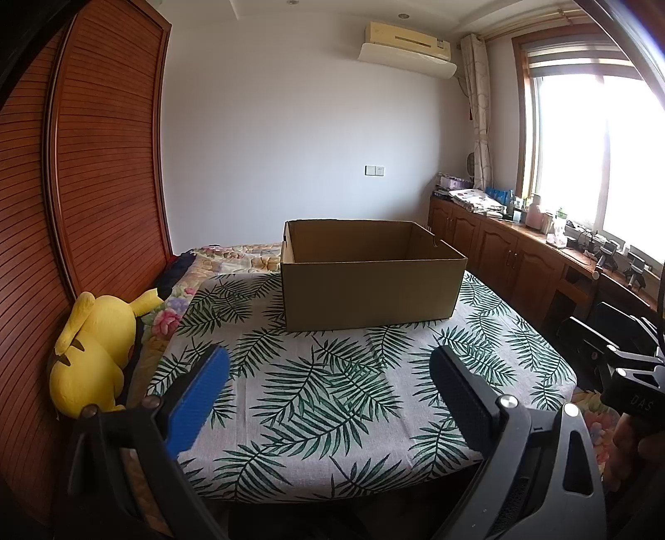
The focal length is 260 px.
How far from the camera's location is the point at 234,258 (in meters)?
1.26

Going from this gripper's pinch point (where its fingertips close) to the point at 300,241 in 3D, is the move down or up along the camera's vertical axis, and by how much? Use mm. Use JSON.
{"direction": "up", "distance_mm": 112}

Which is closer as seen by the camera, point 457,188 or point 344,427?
point 344,427

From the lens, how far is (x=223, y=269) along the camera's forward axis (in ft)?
3.70

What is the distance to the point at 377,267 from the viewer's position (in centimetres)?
36.2

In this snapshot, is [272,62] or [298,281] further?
[272,62]

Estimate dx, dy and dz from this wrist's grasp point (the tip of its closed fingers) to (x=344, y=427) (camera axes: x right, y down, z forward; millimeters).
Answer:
(16, 133, 118)

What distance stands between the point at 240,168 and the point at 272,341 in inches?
76.68

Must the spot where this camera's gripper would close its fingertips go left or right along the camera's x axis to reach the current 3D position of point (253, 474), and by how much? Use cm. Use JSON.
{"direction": "left", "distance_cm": 7.5}

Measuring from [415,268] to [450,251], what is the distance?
0.377ft

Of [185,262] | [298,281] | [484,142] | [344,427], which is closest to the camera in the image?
[344,427]

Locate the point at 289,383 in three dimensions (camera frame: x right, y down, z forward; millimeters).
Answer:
(-53, 138, 307)

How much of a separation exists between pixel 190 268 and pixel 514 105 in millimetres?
2501

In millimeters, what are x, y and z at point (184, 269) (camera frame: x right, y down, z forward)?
(-663, -30, 1026)

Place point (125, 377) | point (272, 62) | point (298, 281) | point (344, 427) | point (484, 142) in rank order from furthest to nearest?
point (484, 142) → point (272, 62) → point (125, 377) → point (298, 281) → point (344, 427)

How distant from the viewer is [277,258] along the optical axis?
1282mm

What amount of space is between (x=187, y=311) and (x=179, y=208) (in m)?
2.00

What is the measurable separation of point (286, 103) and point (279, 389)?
6.979 feet

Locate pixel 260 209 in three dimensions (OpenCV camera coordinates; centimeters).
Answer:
(-60.6, -57.1, 210.3)

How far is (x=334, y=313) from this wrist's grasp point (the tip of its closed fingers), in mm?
262

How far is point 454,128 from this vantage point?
1948 millimetres

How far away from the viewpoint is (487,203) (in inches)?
63.34

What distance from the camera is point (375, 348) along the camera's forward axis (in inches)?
14.53

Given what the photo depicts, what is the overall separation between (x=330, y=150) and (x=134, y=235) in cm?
164.7

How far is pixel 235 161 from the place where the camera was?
6.152ft

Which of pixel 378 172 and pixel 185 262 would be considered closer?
pixel 185 262

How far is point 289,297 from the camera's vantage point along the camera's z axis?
0.37 metres
